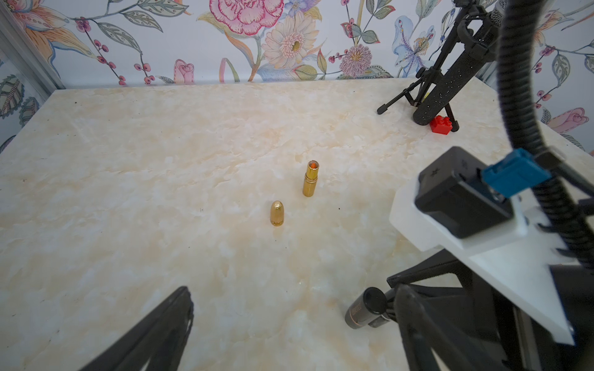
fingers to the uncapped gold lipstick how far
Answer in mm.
209 millimetres.

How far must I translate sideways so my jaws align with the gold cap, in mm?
Left: 23 millimetres.

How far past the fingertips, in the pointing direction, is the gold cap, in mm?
162 millimetres.

